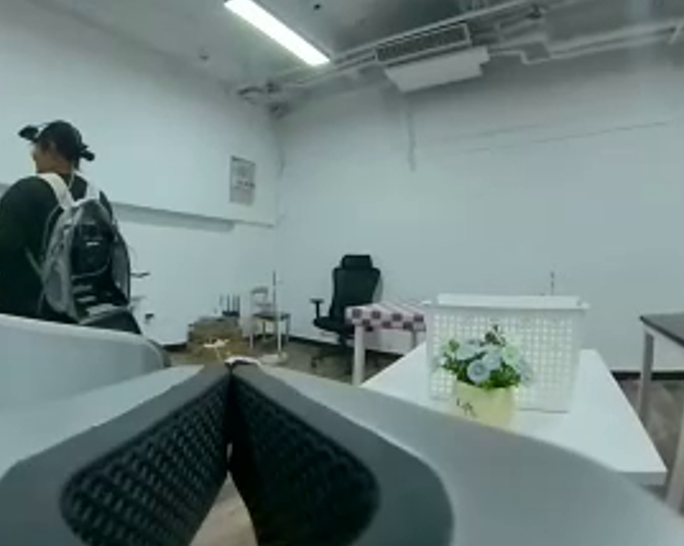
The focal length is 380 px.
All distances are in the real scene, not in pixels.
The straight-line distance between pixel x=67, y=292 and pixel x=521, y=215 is 3.78 m.
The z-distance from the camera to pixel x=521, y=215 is 3.74 m.
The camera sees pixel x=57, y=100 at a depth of 2.35 m.
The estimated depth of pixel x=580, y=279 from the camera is 3.52 m.
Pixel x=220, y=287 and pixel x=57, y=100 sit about 2.65 m from each other.
